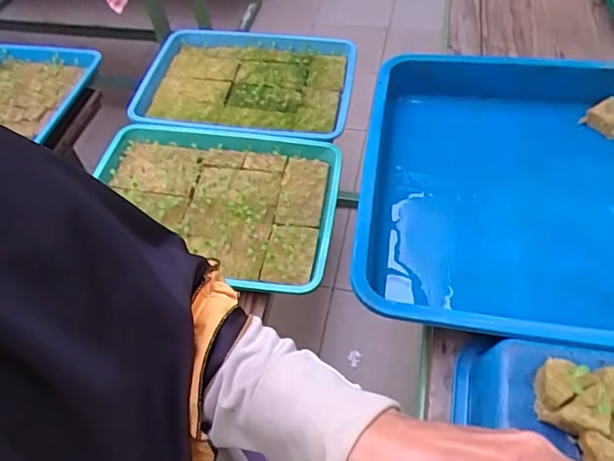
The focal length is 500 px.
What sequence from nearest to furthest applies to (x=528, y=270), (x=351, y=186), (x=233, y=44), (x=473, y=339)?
(x=473, y=339) < (x=528, y=270) < (x=233, y=44) < (x=351, y=186)

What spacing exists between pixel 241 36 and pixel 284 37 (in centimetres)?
10.6

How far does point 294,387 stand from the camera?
0.954 ft

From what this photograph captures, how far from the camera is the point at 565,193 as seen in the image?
0.47 m

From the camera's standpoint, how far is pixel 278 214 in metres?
0.83

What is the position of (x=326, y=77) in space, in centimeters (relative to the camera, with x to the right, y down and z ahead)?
(4.0, -31.2, 103.3)

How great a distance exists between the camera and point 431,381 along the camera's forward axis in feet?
1.23

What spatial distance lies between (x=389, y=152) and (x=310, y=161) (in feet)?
1.26

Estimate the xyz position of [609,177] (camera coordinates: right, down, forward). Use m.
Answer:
(0.286, -0.050, 0.477)

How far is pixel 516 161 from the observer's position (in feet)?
1.61

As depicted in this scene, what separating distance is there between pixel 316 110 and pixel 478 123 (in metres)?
0.50

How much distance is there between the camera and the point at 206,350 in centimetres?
32.7

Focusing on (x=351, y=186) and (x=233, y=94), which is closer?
(x=233, y=94)

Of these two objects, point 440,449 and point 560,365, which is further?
point 560,365

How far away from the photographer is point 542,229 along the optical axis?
449 millimetres

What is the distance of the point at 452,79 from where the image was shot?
0.54 meters

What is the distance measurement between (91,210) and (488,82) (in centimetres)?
43.2

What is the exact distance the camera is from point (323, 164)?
2.925 ft

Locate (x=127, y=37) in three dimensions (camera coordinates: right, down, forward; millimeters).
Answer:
(-608, -652, 1709)

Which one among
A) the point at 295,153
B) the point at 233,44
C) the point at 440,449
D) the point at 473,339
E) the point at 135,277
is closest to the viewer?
the point at 440,449

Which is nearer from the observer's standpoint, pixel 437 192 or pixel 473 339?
pixel 473 339

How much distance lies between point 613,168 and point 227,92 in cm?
75.5

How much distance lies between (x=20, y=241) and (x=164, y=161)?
2.315ft
